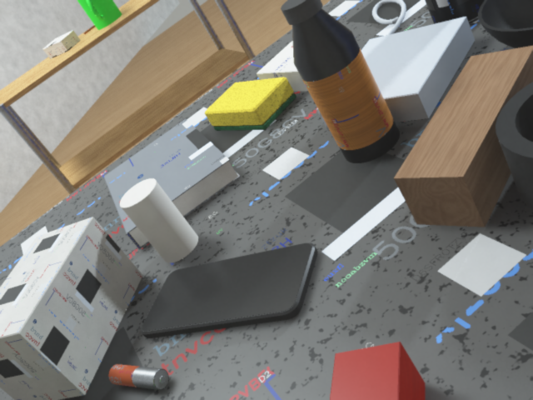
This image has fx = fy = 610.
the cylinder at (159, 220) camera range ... 53 centimeters
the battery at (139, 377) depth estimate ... 43 centimeters
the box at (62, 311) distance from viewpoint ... 47 centimeters
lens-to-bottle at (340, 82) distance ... 48 centimeters
